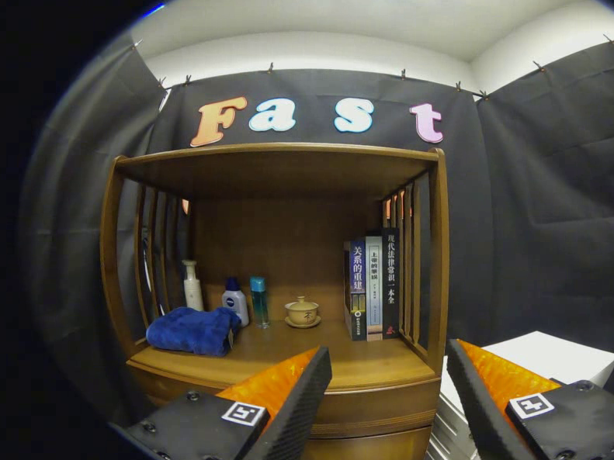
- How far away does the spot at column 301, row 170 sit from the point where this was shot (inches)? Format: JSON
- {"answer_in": 17.4}
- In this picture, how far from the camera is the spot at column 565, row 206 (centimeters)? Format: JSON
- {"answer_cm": 65.4}
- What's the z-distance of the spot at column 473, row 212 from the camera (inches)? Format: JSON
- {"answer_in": 43.1}
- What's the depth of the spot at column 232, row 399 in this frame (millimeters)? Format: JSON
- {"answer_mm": 83}
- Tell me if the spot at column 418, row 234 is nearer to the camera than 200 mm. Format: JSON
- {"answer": false}
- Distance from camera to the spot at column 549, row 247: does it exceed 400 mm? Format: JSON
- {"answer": true}
